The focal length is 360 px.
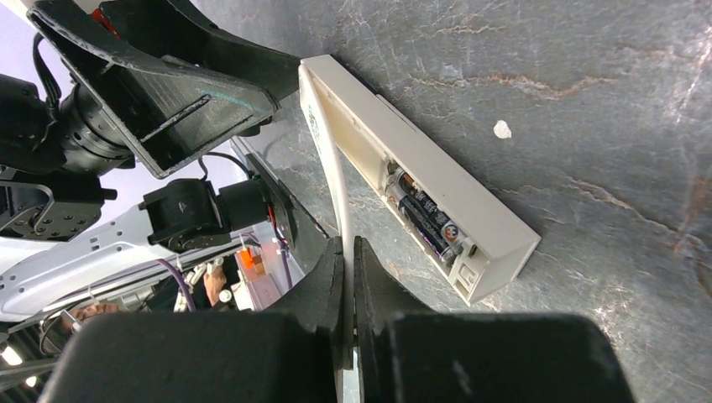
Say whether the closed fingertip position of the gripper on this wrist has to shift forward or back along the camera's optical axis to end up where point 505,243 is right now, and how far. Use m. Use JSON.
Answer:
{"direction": "back", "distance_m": 0.036}

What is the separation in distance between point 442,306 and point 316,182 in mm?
168

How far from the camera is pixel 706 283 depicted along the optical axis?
0.269ft

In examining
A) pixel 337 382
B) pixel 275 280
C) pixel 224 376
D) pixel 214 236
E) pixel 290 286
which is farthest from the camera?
pixel 275 280

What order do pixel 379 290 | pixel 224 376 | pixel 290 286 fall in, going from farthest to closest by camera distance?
pixel 290 286
pixel 379 290
pixel 224 376

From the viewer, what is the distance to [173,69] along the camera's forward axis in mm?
186

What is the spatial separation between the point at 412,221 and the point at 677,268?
0.077 meters

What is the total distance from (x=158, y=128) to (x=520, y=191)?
18.8 centimetres

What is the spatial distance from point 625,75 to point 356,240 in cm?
9.3

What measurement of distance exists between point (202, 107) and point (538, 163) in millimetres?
169

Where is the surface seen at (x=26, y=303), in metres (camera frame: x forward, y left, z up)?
(0.408, 0.372, -0.115)

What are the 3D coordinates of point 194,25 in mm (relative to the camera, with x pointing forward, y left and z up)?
(242, 108, 119)

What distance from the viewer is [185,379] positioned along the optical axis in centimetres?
3.0

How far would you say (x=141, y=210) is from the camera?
0.434 metres

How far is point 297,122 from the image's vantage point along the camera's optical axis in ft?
1.022

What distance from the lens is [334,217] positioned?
30.7 centimetres

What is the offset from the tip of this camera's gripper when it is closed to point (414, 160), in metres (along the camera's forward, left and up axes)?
(-0.011, -0.024, 0.033)

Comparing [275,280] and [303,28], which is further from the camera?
[275,280]

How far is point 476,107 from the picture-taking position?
126 mm

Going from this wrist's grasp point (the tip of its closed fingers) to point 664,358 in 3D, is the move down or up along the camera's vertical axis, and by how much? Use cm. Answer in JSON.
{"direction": "down", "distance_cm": 2.4}

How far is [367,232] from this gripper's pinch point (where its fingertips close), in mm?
102

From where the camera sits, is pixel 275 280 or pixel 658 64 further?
pixel 275 280

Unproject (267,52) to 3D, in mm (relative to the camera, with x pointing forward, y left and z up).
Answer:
(239, 57, 99)

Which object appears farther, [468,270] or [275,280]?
[275,280]

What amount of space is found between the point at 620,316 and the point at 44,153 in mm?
341

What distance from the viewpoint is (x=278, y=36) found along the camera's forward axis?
0.944ft

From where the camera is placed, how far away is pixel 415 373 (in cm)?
3.1
